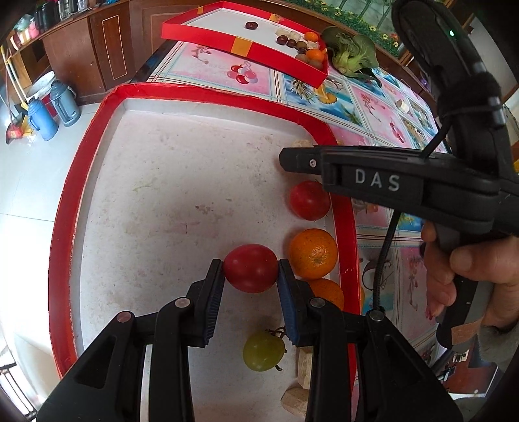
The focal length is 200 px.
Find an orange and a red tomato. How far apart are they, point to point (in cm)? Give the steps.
Orange: pixel (312, 251), depth: about 12.2 cm
Red tomato: pixel (249, 266), depth: about 10.5 cm
Gap in the image plane: about 4.1 cm
Depth gap = 12.2 - 10.5 = 1.7 cm
Total distance = sqrt(gap in the image plane^2 + depth gap^2) = sqrt(4.1^2 + 1.7^2) = 4.4 cm
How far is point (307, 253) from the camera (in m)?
0.12
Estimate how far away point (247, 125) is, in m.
0.17
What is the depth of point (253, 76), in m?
0.21
